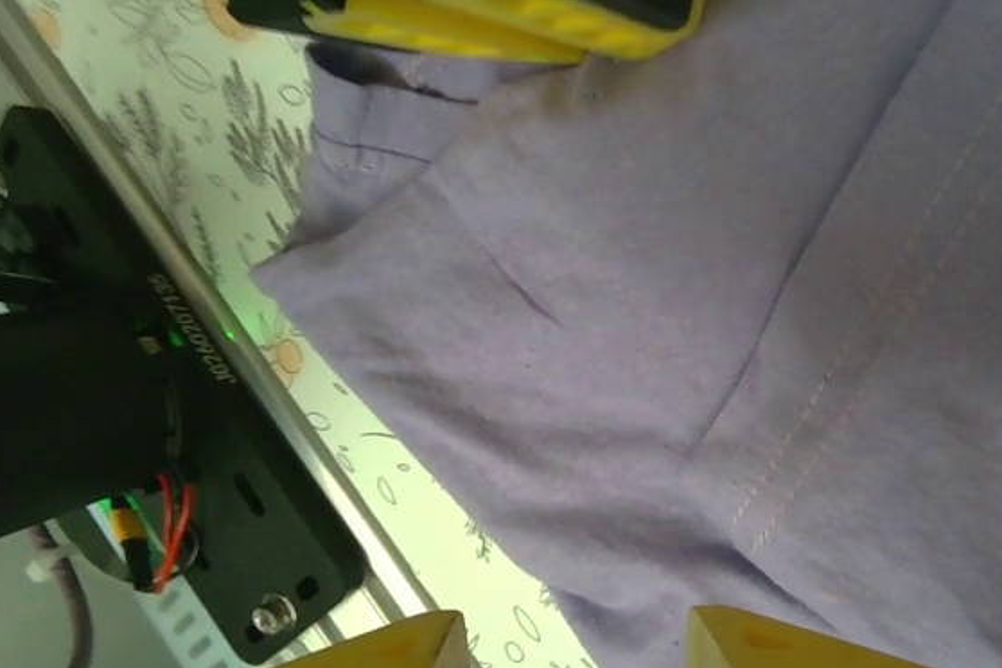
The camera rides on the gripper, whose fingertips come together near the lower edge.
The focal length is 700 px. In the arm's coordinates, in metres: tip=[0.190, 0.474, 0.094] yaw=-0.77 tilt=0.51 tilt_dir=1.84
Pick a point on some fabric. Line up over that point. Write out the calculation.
Fabric: pixel (773, 342)
Spot straight below the gripper: (714, 475)
Error right in the image ≈ 0.012 m
Error up in the image ≈ 0.031 m
Image right, in the arm's axes = (cos(yaw), sin(yaw)) = (cos(-0.77), sin(-0.77)) = (0.718, -0.696)
Image up, in the arm's axes = (-sin(yaw), cos(yaw)) = (0.696, 0.718)
Move = error right × image right + error up × image up = 0.012 × (0.718, -0.696) + 0.031 × (0.696, 0.718) = (0.030, 0.014) m
Goal = tip + move = (0.190, 0.474) + (0.030, 0.014) = (0.220, 0.488) m
Distance to move = √(0.030² + 0.014²) = 0.033 m
Lined up to begin with (within 0.02 m)? 0.033 ≥ 0.02, so no
